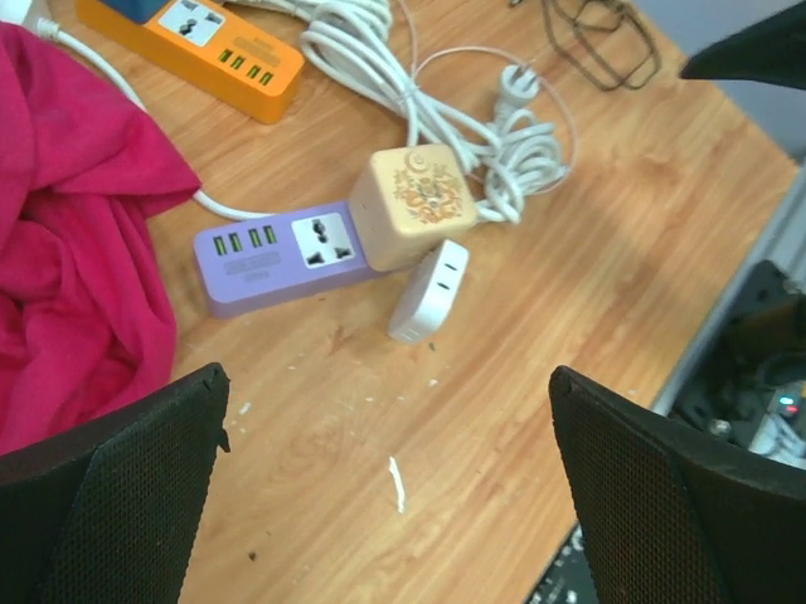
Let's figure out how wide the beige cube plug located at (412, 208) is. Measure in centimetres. 7.2 centimeters.
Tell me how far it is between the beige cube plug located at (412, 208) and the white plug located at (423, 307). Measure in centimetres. 5.6 centimeters.
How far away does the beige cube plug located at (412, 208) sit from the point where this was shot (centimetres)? 30.6 centimeters.
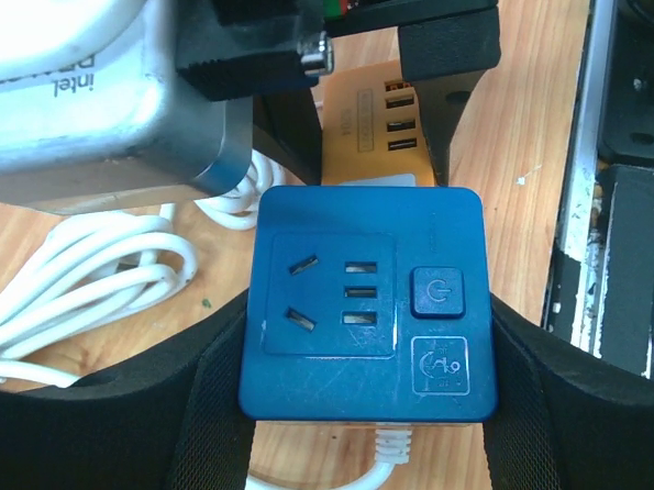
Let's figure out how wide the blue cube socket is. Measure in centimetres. 5.8 centimeters.
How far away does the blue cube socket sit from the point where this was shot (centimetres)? 11.0 centimeters.
